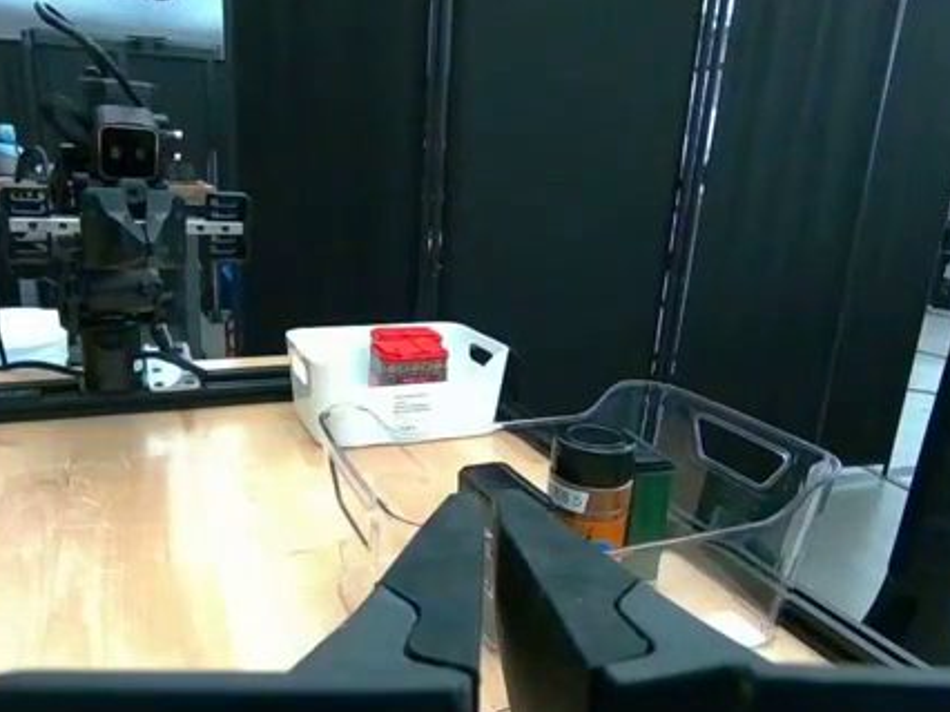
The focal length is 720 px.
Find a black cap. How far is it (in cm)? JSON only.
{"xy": [594, 463], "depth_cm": 37.2}
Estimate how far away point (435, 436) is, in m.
0.696
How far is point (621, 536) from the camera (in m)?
0.383
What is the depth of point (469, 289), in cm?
151.1
